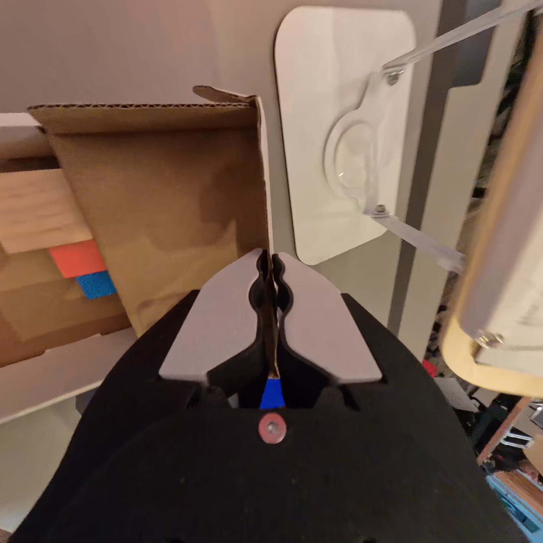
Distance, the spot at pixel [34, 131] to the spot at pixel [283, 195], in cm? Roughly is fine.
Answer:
18 centimeters
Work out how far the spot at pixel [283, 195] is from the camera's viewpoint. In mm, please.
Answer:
234 millimeters
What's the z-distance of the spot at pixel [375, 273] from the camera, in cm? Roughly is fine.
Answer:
37 centimeters
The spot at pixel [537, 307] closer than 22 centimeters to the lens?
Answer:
yes
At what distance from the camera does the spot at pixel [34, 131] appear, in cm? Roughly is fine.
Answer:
10 centimeters
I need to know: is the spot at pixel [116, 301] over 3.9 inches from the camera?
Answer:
yes
